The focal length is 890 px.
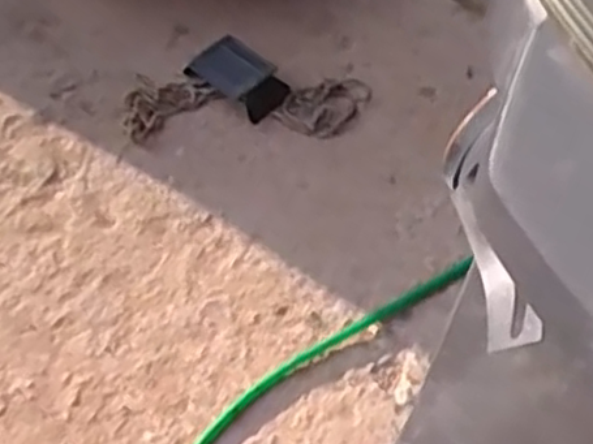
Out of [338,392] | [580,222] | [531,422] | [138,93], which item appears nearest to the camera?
[580,222]

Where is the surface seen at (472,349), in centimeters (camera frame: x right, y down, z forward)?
(7.3, 5.3, 36.7)

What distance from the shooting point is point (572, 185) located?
221 millimetres

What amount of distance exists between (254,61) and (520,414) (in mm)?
642

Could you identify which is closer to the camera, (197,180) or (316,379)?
(316,379)

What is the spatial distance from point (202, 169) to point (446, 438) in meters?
0.545

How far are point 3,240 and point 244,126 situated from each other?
26.0cm

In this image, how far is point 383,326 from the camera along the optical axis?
30.28 inches

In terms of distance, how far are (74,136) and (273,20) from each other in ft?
0.854

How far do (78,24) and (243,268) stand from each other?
1.167 feet

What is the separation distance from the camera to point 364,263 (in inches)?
32.02

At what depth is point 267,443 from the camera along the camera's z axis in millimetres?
717

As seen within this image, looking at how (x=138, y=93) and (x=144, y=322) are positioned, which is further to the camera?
(x=138, y=93)

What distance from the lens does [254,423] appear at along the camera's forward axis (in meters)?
0.728

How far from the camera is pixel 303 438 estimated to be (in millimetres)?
718

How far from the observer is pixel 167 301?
0.807 m

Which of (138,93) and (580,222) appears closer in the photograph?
(580,222)

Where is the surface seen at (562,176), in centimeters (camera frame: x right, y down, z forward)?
(6.7, -1.2, 22.3)

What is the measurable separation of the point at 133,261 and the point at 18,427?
17.7 cm

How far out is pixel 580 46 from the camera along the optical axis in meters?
0.225

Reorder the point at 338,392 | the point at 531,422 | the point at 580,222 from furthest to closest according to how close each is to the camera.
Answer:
the point at 338,392
the point at 531,422
the point at 580,222

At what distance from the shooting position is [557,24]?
9.17 inches

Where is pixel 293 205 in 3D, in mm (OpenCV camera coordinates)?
(-2, -17, 865)
